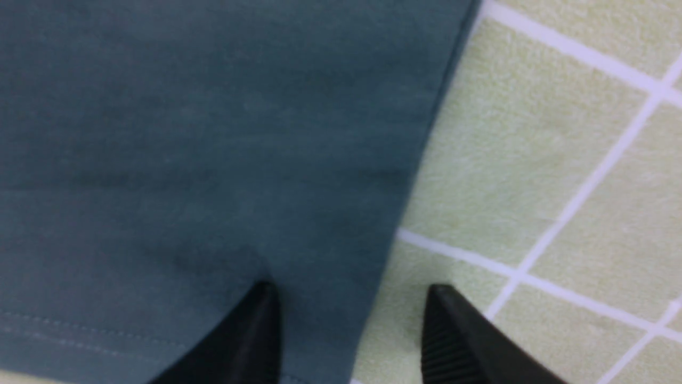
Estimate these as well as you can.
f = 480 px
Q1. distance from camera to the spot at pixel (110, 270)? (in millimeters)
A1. approximately 111 mm

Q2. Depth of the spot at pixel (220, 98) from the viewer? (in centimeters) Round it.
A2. approximately 9 cm

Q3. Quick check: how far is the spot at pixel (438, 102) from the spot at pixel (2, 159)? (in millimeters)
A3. approximately 90 mm

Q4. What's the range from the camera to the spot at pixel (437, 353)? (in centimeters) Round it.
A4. approximately 10 cm

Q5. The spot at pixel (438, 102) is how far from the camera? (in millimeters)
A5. approximately 94 mm

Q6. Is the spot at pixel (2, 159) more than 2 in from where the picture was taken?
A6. yes

